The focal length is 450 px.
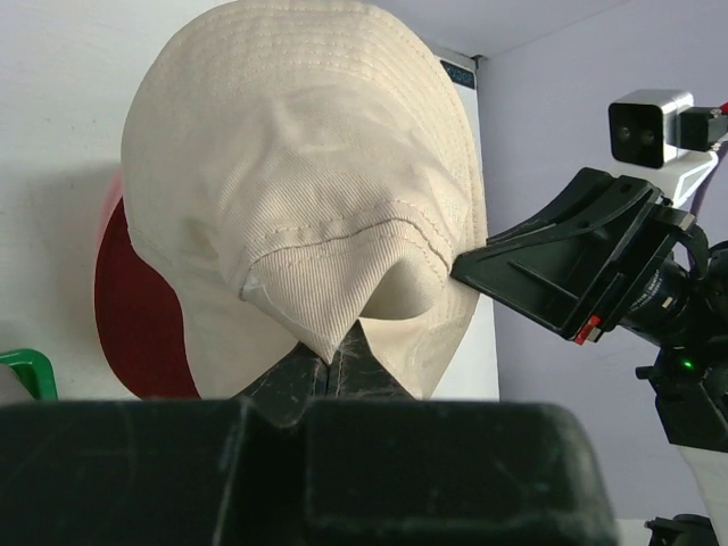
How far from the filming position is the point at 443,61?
808mm

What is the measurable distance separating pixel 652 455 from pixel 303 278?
0.864m

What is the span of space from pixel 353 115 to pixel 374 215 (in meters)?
0.043

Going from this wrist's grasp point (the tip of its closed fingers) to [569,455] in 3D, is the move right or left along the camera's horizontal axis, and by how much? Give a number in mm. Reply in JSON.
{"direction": "right", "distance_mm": 21}

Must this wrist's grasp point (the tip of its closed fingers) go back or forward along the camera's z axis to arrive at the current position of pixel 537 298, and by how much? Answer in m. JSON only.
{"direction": "forward", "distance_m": 0.122}

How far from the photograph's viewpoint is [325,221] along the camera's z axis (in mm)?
124

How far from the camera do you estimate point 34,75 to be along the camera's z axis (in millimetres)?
392

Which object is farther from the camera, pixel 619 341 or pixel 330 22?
pixel 619 341

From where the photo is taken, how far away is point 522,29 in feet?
2.614

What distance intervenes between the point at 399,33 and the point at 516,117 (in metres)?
0.780

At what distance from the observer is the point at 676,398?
317 millimetres

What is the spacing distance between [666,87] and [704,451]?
0.614 meters

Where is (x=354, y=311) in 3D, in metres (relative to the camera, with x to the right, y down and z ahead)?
(0.000, 0.009, 0.116)

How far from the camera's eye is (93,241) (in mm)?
420

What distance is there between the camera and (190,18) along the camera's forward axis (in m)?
0.489

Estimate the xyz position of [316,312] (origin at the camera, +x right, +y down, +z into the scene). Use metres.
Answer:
(-0.010, 0.009, 0.112)

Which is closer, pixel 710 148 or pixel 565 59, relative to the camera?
pixel 710 148

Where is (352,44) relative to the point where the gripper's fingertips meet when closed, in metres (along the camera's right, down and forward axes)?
(0.004, -0.105, 0.020)

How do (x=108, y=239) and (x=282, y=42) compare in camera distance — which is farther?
(x=108, y=239)

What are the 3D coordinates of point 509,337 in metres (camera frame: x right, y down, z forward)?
(0.315, 0.123, 0.913)

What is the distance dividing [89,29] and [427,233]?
1.496 ft

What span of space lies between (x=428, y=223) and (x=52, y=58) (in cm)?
43.8

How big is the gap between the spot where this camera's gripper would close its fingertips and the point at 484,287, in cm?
13.8

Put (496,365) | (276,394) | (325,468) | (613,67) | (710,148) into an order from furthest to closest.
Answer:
(496,365), (613,67), (710,148), (276,394), (325,468)

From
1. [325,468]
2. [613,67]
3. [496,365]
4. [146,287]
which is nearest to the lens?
[325,468]

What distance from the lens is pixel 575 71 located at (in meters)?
0.792

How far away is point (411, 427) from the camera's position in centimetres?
3.3
